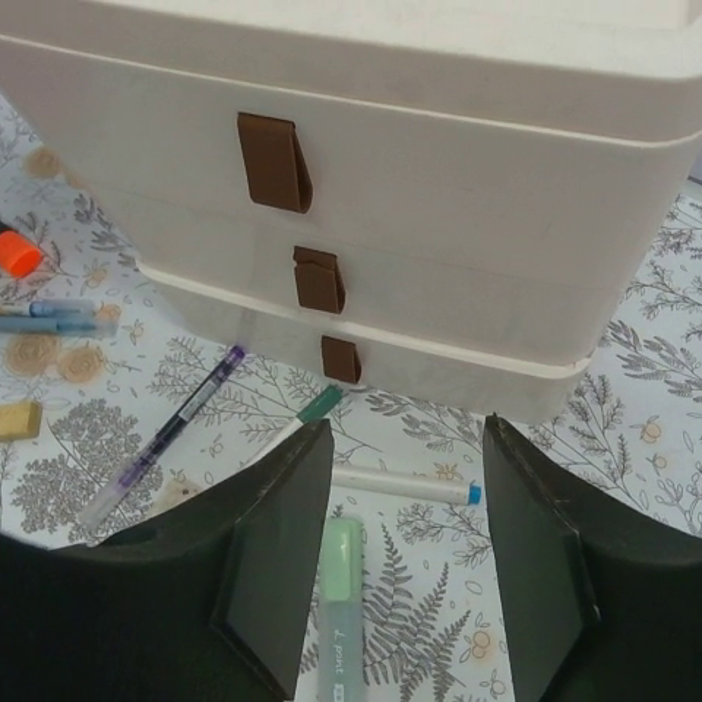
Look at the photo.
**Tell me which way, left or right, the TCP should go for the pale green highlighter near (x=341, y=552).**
Left

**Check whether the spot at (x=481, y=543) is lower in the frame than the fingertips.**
Yes

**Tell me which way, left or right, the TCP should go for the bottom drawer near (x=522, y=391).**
Right

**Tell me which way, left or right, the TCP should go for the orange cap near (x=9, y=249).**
Left

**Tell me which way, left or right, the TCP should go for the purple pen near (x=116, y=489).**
Left

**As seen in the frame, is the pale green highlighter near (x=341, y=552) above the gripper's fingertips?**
No

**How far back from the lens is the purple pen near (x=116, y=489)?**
358 mm

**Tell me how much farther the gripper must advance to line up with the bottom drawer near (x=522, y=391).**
109 mm

